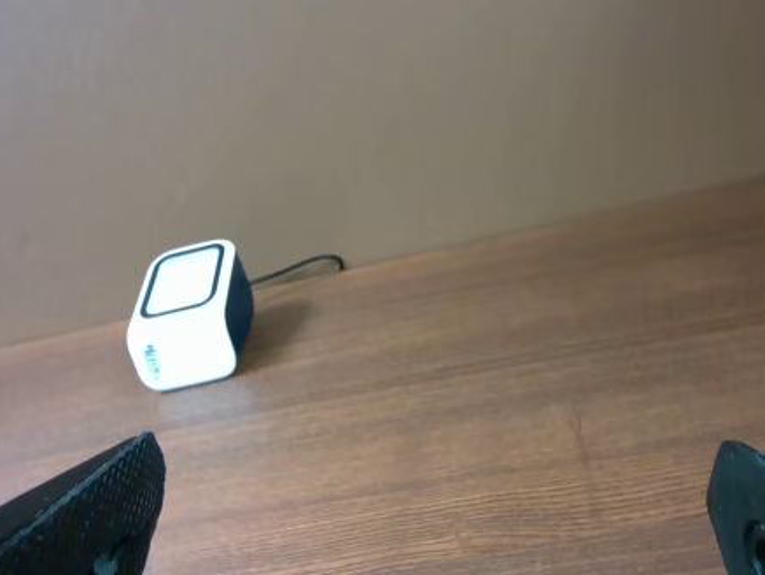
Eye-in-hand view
With 10 inches more along my pointing direction, would I still be short of the white barcode scanner?
Answer: yep
How far across, left or right, is the white barcode scanner from the jaws?
Answer: left 8.2 inches
